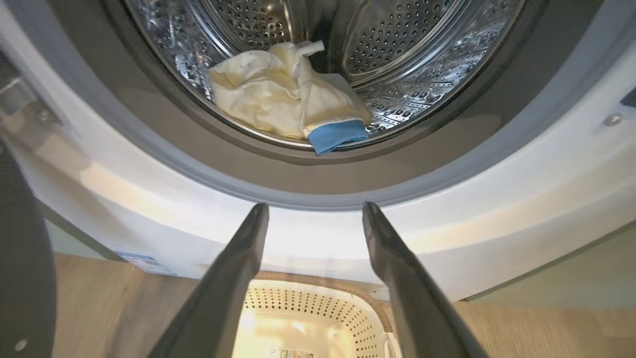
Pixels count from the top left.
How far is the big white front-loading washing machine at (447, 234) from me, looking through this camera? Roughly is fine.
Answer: 216 mm
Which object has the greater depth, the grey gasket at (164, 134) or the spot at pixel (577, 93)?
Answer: The grey gasket at (164, 134)
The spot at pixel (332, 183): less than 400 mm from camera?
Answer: Yes
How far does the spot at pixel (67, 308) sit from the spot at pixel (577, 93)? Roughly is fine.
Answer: 727 mm
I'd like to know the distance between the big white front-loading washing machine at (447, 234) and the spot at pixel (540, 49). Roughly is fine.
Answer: 155 mm
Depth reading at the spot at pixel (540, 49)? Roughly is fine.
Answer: 112 mm
